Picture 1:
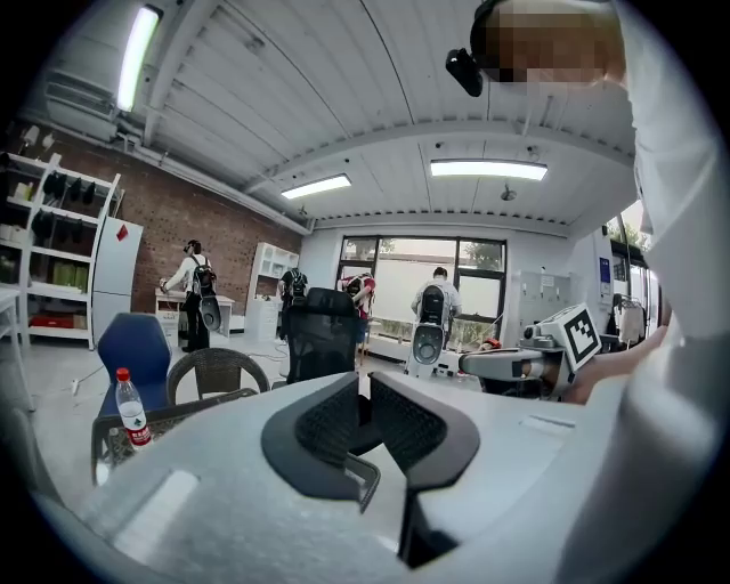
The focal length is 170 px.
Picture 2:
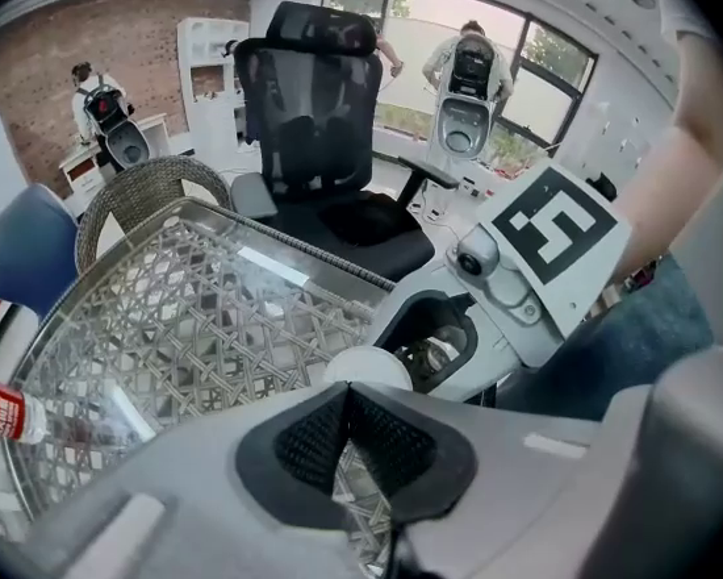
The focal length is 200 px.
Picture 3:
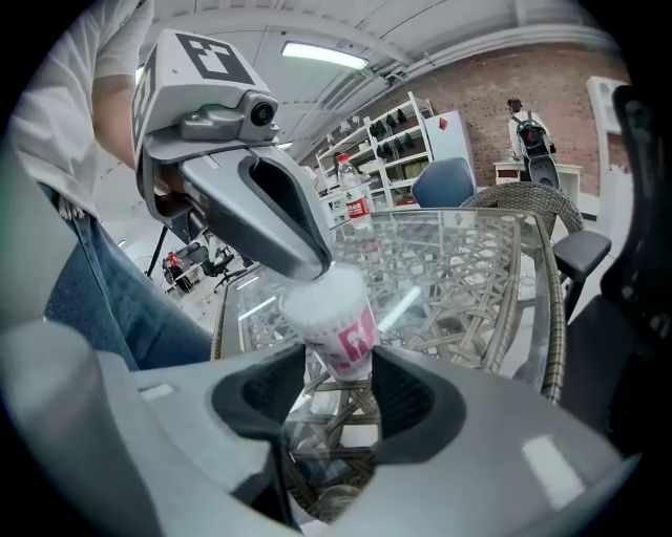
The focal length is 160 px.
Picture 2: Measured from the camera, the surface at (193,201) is 1 ft away.
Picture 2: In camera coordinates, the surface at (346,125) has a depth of 2 ft.
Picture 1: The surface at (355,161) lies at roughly 7 ft from the camera.
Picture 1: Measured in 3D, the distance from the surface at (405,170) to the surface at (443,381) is 10 ft.
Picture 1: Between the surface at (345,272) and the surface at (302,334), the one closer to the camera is the surface at (302,334).
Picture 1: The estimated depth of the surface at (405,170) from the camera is 7 ft.
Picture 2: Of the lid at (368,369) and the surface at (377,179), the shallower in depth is the lid at (368,369).
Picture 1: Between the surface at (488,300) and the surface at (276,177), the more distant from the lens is the surface at (488,300).
